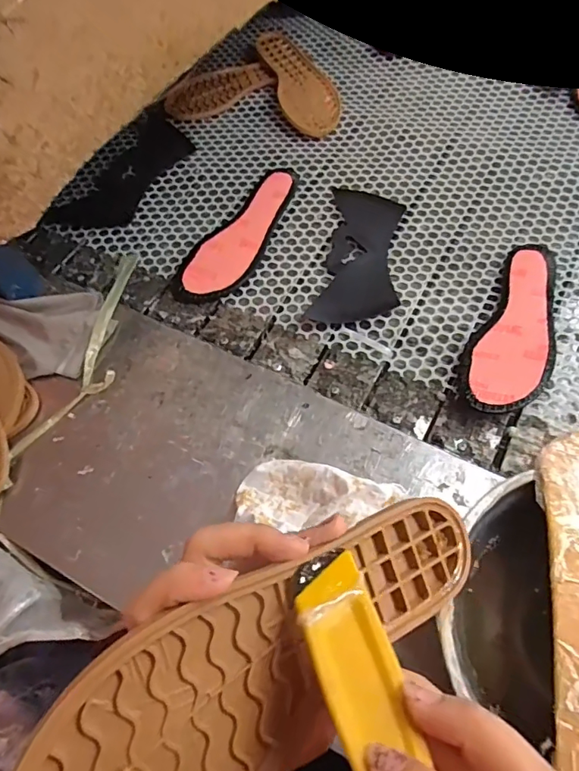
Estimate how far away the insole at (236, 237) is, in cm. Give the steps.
Opposite edges: (296, 178), (177, 298)
Real size ≈ 20.4 cm
Apparent size = √((296 − 177)² + (298 − 178)²) = 169 px
Focal length ≈ 490 px
Depth = focal length × real size / apparent size = 490 × 20.4 / 169 = 59.1 cm
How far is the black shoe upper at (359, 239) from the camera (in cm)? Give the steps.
Opposite edges: (369, 193), (338, 325)
Real size ≈ 15.9 cm
Apparent size = √((369 − 338)² + (325 − 193)²) = 136 px
Depth = focal length × real size / apparent size = 490 × 15.9 / 136 = 57.3 cm
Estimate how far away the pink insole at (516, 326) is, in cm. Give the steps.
Opposite edges: (551, 252), (476, 409)
Real size ≈ 17.9 cm
Apparent size = √((551 − 476)² + (409 − 252)²) = 174 px
Depth = focal length × real size / apparent size = 490 × 17.9 / 174 = 50.4 cm
